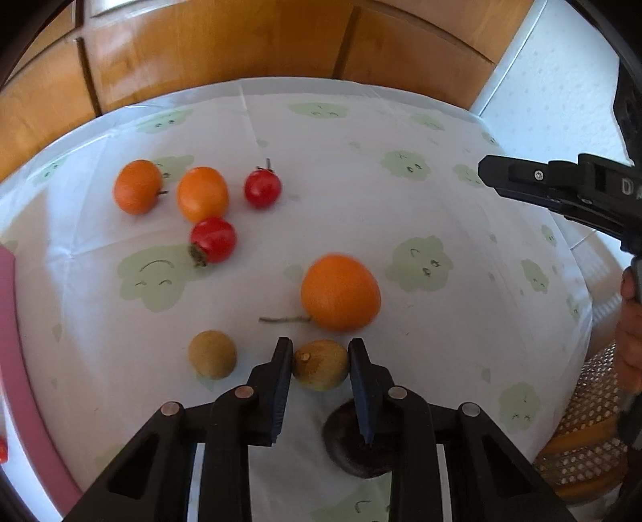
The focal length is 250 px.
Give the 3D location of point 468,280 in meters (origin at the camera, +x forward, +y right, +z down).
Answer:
(0.178, 0.124, 0.001)

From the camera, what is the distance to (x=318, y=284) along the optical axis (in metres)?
0.117

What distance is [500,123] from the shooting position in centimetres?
37.6

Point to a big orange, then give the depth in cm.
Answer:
(341,291), 11.3 cm

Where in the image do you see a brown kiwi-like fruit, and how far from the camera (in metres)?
[321,366], 0.105 metres

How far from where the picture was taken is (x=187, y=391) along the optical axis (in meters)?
0.106

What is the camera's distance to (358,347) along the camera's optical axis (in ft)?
0.353

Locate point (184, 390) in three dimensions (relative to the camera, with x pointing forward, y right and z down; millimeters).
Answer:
(106, -70, 58)

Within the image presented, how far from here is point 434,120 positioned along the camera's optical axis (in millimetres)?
314

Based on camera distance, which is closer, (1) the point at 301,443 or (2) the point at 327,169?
(1) the point at 301,443

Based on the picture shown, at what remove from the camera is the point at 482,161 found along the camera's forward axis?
104 mm

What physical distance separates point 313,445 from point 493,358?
150mm

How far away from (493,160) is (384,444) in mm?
142

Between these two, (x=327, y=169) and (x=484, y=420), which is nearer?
(x=484, y=420)

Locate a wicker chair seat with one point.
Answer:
[582, 434]

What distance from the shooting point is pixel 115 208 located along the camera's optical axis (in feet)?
0.453

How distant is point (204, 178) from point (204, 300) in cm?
7.5

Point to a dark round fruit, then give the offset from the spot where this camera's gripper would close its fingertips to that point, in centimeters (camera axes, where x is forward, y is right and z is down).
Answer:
(353,442), offset (-3.7, 1.6, 3.8)

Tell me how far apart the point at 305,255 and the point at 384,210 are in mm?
80

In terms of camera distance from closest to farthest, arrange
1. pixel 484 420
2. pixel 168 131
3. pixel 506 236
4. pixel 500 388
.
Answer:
1. pixel 484 420
2. pixel 500 388
3. pixel 168 131
4. pixel 506 236

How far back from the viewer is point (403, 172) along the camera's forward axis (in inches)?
8.62
